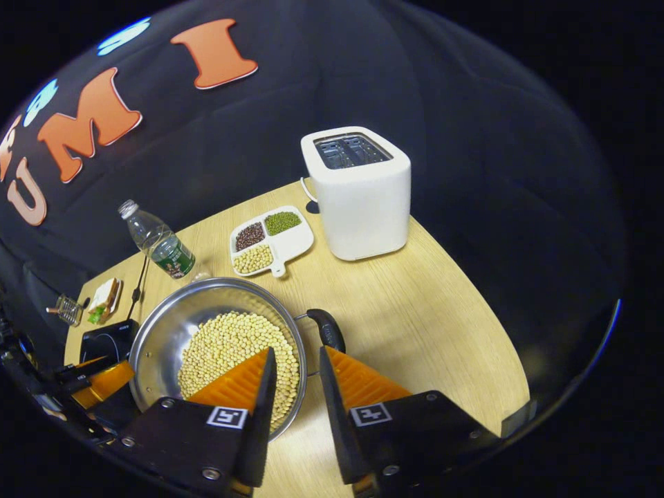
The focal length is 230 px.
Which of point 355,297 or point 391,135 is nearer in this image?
point 355,297

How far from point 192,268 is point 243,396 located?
12.05 inches

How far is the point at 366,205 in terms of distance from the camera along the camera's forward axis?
248mm

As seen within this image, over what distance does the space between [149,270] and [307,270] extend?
0.429 meters

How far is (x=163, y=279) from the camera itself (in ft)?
1.267

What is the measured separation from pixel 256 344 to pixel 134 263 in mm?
529

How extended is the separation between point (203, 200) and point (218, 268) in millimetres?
309

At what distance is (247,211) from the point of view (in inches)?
19.81

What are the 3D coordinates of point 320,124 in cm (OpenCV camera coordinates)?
(-1.4, -37.7, 50.5)

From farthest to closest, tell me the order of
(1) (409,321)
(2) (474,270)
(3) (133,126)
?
(2) (474,270) > (3) (133,126) > (1) (409,321)

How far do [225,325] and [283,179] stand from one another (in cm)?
48.7

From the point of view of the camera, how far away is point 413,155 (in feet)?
2.099

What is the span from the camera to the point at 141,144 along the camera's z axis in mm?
343

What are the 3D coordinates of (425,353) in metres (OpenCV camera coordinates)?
(0.114, 0.133, 0.214)

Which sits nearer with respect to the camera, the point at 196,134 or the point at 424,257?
the point at 424,257

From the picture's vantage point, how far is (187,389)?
0.195m

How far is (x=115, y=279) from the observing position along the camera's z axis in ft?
1.236

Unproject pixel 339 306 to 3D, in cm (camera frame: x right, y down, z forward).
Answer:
(1.2, 8.5, 27.9)

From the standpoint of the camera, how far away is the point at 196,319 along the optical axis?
0.268 metres

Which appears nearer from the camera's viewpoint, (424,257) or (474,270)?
(424,257)

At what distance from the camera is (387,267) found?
311mm

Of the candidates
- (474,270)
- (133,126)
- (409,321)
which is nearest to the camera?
(409,321)

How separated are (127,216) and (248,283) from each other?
0.212m
